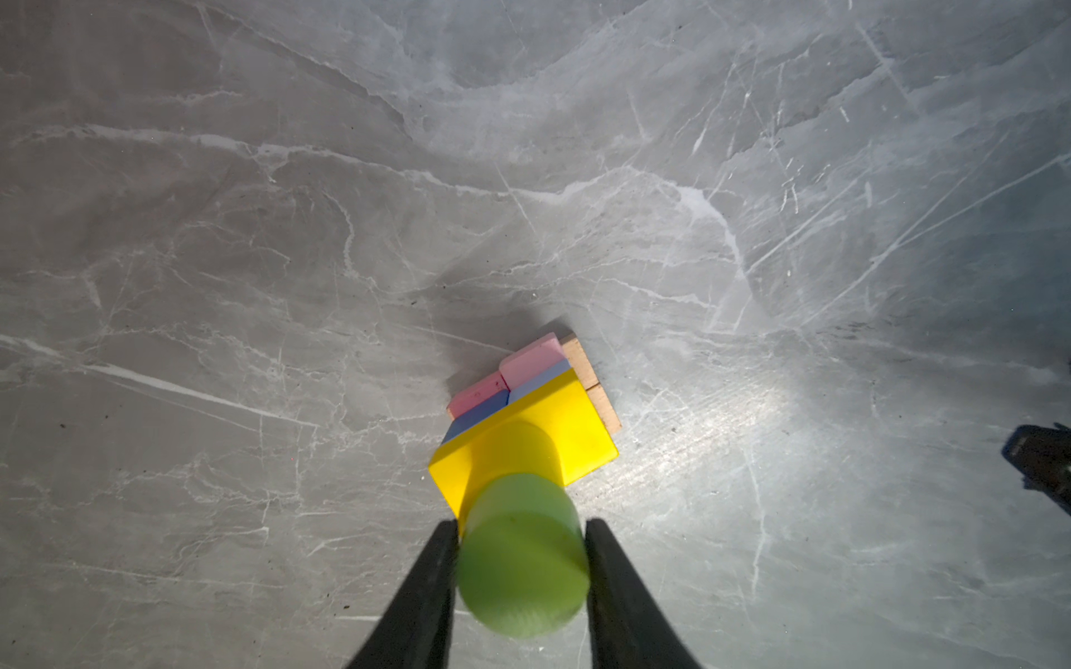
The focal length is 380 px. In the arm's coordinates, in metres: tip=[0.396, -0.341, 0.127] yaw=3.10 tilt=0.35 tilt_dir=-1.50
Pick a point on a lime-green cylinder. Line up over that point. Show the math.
Lime-green cylinder: at (522, 570)
Where the gripper would land: (518, 545)
Gap right in the image ≈ 0.002 m
Gap up in the image ≈ 0.002 m
Image right, in the arm's axes = (cos(yaw), sin(yaw)) = (cos(3.10), sin(3.10)) = (-0.999, 0.042)
Image up, in the arm's axes = (-sin(yaw), cos(yaw)) = (-0.042, -0.999)
Move = gap right · image right + gap up · image up = 0.002 · (-0.999, 0.042) + 0.002 · (-0.042, -0.999) = (-0.002, -0.002) m
Target = tip + move = (0.396, -0.341) + (-0.002, -0.002) = (0.394, -0.343) m
Distance to move = √((-0.002)² + (-0.002)²) = 0.003 m
Lined up to begin with (within 0.02 m)? 0.003 < 0.02, so yes
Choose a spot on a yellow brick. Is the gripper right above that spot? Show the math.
Yellow brick: at (578, 422)
Where the gripper would land: (518, 545)
Gap right in the image ≈ 0.019 m
Gap up in the image ≈ 0.017 m
Image right, in the arm's axes = (cos(yaw), sin(yaw)) = (cos(3.10), sin(3.10)) = (-0.999, 0.042)
Image up, in the arm's axes = (-sin(yaw), cos(yaw)) = (-0.042, -0.999)
Move = gap right · image right + gap up · image up = 0.019 · (-0.999, 0.042) + 0.017 · (-0.042, -0.999) = (-0.020, -0.016) m
Target = tip + move = (0.396, -0.341) + (-0.020, -0.016) = (0.376, -0.357) m
Distance to move = √((-0.020)² + (-0.016)²) = 0.026 m
Lined up (within 0.02 m)? 0.026 ≥ 0.02, so no
